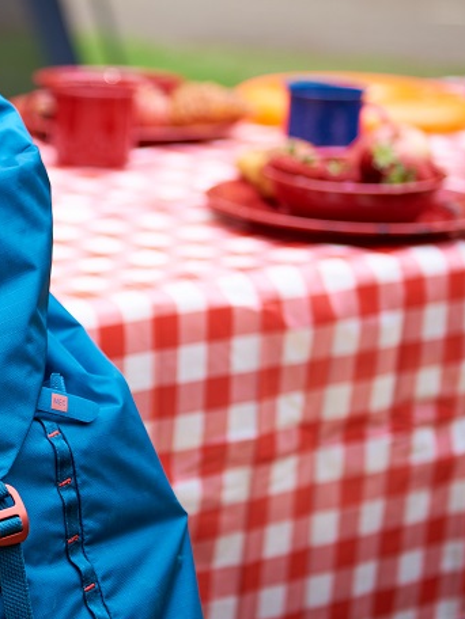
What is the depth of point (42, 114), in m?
2.139
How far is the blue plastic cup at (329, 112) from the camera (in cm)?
198.8
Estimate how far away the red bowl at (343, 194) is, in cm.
167.8
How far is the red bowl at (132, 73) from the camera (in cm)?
226.6
